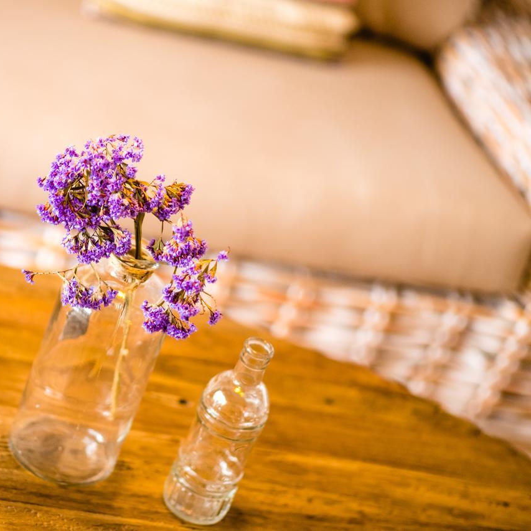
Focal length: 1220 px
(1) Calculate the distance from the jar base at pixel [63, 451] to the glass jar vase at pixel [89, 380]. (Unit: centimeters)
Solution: around 6.5 centimetres
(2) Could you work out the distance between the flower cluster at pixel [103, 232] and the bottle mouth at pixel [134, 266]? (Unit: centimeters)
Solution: around 3.8 centimetres
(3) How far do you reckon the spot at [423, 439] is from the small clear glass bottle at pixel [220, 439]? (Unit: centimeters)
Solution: around 25.8 centimetres
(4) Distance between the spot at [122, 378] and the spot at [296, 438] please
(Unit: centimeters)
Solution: around 21.4 centimetres
